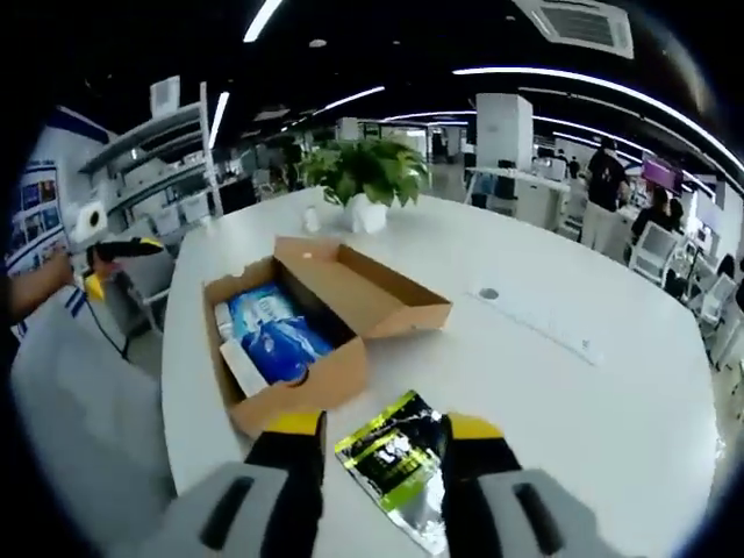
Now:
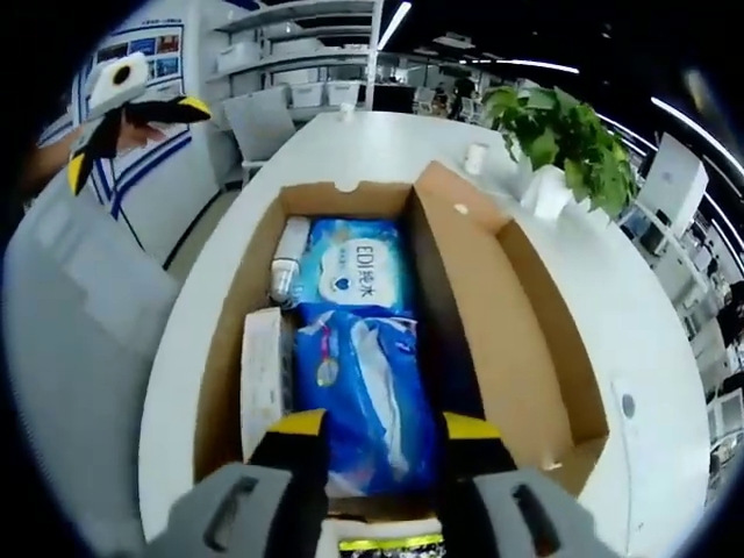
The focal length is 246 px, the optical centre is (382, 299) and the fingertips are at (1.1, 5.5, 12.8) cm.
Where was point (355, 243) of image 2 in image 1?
[256, 303]
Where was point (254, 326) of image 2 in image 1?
[226, 351]
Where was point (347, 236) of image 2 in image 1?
[250, 302]
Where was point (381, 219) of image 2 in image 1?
[265, 283]
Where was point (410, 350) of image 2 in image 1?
[306, 323]
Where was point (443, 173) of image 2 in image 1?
[286, 241]
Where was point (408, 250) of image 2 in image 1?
[288, 291]
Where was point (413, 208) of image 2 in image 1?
[280, 269]
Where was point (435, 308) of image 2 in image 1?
[310, 304]
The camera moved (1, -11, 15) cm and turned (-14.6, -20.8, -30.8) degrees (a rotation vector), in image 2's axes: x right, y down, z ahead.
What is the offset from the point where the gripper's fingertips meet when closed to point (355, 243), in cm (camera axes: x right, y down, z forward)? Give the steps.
Match in image 1: (256, 303)
Lens distortion: too large to triangulate
Estimated depth ≈ 29.4 cm
Right of the camera ≈ -3.4 cm
Down from the camera ≈ -6.8 cm
From the fingertips = (right, down, depth) - fingertips = (-3.4, -6.8, 29.4) - (1.1, 5.5, 12.8) = (-4.5, -12.3, 16.6) cm
Between the fingers? no
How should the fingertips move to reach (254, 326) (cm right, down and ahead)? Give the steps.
Match in image 1: (226, 351)
Lens distortion: too large to triangulate
Estimated depth ≈ 16.3 cm
Right of the camera ≈ -9.5 cm
Down from the camera ≈ 2.0 cm
From the fingertips = (right, down, depth) - fingertips = (-9.5, 2.0, 16.3) - (1.1, 5.5, 12.8) = (-10.6, -3.5, 3.5) cm
Between the fingers? no
